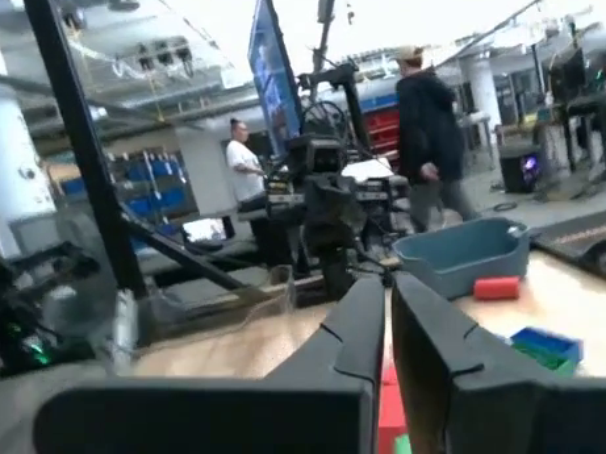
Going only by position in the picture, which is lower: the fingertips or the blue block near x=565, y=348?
the blue block near x=565, y=348
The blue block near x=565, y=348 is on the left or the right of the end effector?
right
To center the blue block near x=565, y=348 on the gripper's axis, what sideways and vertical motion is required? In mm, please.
right by 214 mm, down by 215 mm
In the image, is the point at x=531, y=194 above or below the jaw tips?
above
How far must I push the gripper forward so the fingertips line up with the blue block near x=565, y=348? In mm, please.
roughly 259 mm
